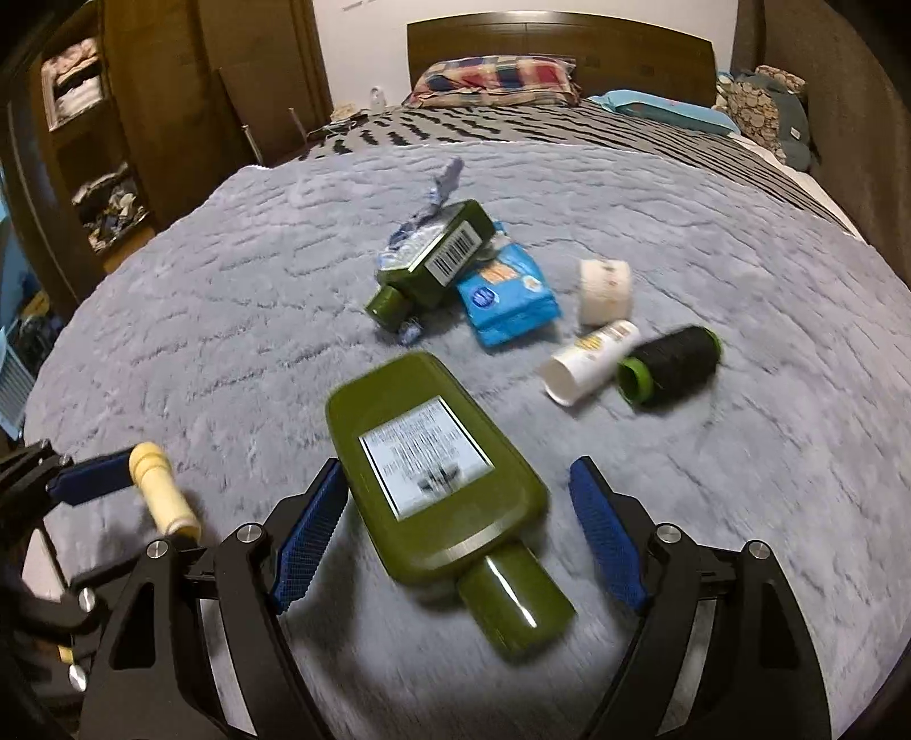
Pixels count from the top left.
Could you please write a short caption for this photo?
Gripper reaching toward small items on a bed
How wide does the hand have to open to take the blue packet at (506,296)? In mm, please.
42 mm
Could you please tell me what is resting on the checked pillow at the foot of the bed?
The checked pillow is by the headboard, not the foot.
how far away is the item at (606,287) from the camera in this shot
In mm, please.
148 mm
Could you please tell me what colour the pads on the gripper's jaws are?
The pads on the gripper's jaws are blue.
How far back from the lens is the white tube at (589,361)? In mm, please.
132 mm
